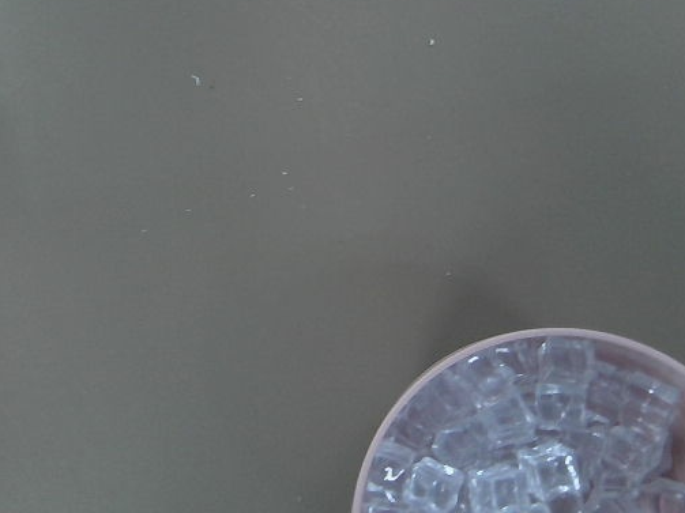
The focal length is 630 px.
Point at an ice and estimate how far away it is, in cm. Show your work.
Location: (549, 464)
Edge pixels: (527, 477), (576, 465)
Apparent span = √((576 − 527)² + (477 − 465)²) = 50 px
Actual span ≈ 2.6 cm
Depth = focal length × actual span ÷ apparent span = 630 × 2.6 ÷ 50 = 32.8 cm
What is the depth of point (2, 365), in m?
0.409
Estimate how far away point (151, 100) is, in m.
0.415
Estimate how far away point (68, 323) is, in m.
0.408
